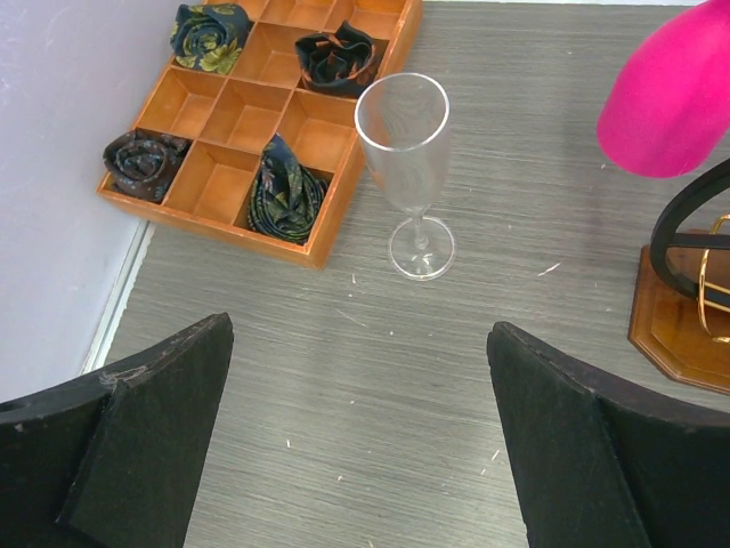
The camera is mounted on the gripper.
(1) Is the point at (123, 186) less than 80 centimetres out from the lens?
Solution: yep
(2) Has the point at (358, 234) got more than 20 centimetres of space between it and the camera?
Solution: yep
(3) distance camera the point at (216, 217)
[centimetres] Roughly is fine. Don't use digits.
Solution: forty-nine centimetres
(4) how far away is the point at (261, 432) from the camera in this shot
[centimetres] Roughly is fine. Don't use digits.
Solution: forty-two centimetres
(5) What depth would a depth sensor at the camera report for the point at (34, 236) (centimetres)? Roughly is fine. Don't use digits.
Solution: forty-four centimetres
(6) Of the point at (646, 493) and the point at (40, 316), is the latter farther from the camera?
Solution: yep
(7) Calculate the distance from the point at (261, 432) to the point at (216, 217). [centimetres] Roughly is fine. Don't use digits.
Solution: twenty-three centimetres
